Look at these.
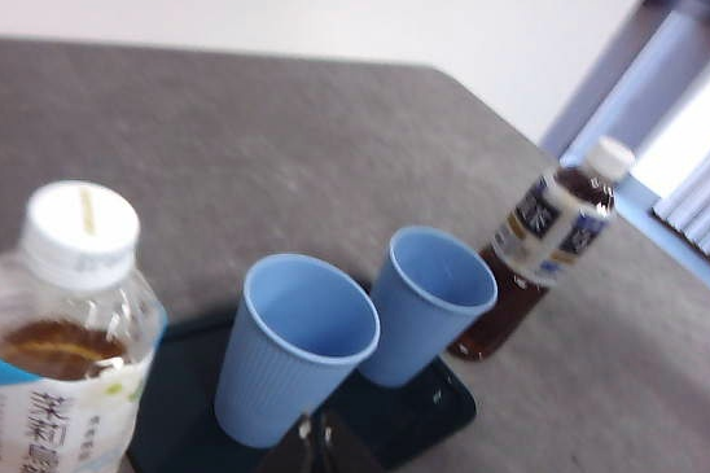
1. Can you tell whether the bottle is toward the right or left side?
left
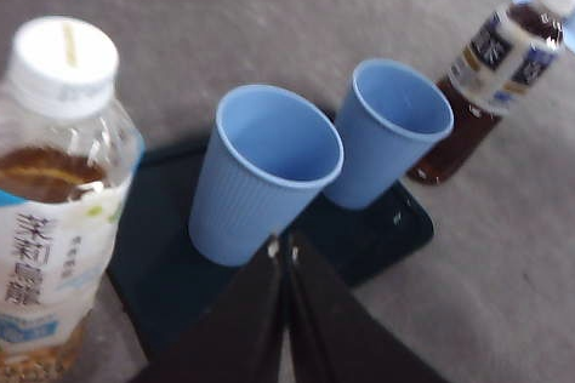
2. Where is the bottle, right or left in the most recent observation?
left
